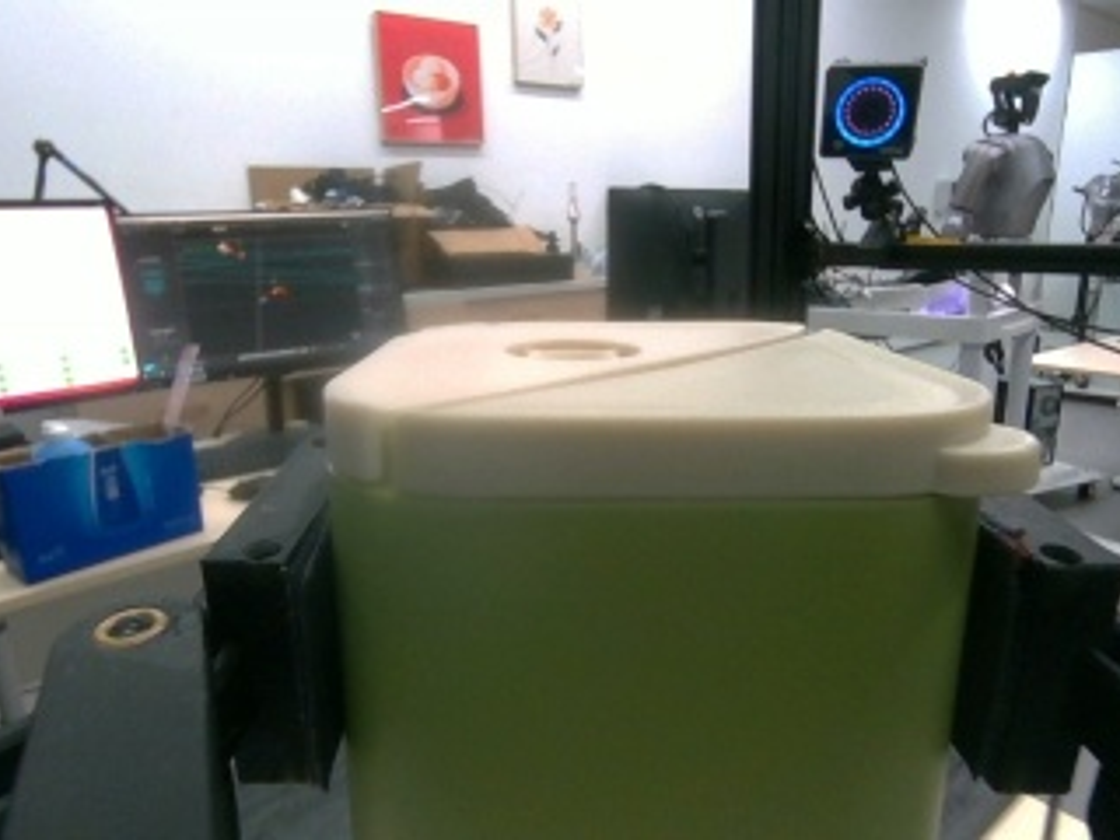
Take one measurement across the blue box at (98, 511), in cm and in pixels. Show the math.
True size ≈ 15.0 cm
Endpoints: (85, 455), (110, 557)
Size in pixels = √((110 − 85)² + (557 − 455)²) = 105 px
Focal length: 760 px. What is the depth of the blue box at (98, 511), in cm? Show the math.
Distance from the camera = focal length × true size / size in pixels = 760 × 15.0 / 105 = 108.6 cm
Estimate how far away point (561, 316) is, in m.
3.064
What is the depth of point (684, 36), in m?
3.735
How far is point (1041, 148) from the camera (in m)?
2.736
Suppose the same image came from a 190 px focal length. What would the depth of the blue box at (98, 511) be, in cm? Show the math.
Distance from the camera = focal length × true size / size in pixels = 190 × 15.0 / 105 = 27.1 cm
